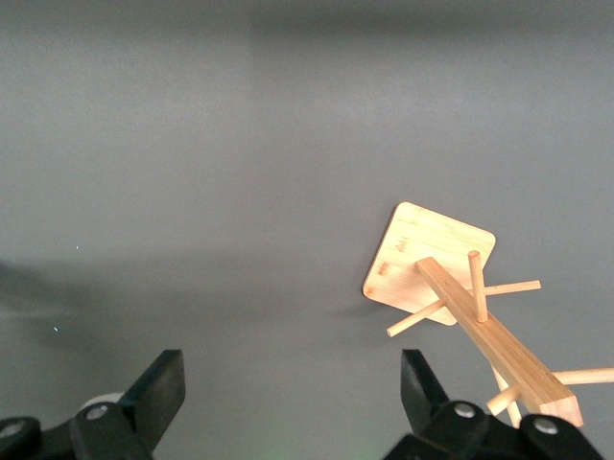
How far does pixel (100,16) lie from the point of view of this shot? 20.2 inches.
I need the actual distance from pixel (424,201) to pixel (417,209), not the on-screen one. 0.8 inches.
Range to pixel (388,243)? 22.1 inches.
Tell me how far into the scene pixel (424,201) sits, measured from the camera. 21.9 inches.
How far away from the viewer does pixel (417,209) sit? 21.6 inches.
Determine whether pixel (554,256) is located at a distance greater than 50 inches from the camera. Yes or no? No.
